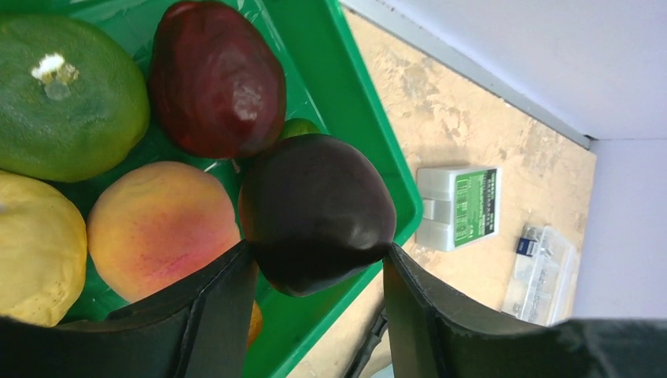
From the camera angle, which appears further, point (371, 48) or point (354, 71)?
point (371, 48)

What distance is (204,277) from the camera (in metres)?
0.097

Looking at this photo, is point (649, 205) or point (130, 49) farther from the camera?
point (649, 205)

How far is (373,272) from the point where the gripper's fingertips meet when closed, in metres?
0.115

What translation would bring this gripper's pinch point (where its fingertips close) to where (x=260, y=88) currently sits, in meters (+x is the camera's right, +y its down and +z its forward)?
(-0.033, -0.078, 0.028)

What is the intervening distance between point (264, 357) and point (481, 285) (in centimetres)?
35.9

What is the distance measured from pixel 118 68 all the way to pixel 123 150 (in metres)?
0.037

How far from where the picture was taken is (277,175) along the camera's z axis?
0.121 metres

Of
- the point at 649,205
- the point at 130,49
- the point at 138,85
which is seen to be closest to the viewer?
the point at 138,85

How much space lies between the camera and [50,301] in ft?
0.449

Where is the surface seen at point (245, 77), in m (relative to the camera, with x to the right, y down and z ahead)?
(-0.047, -0.058, 0.171)

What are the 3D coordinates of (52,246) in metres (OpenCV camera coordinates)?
(-0.116, 0.022, 0.135)

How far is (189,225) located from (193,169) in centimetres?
3.3

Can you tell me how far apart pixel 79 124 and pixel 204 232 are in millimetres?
70

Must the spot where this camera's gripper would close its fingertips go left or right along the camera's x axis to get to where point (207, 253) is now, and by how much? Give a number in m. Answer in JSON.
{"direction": "left", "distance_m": 0.058}

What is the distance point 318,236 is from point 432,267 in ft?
1.041

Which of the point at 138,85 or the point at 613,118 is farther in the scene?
the point at 613,118

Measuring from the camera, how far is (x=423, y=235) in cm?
36.6

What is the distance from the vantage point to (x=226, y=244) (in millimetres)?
178

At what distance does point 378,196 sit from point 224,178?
0.144 metres

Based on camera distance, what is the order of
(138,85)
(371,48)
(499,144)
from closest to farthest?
(138,85), (371,48), (499,144)

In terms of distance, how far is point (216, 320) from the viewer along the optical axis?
0.298 feet

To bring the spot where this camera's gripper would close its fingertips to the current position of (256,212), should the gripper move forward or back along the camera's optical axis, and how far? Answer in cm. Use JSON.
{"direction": "back", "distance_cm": 2.6}

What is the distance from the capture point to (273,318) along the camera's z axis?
9.62 inches

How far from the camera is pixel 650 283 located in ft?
2.130

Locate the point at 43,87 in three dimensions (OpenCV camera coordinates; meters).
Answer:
(-0.118, -0.042, 0.134)

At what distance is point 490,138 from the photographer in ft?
1.480
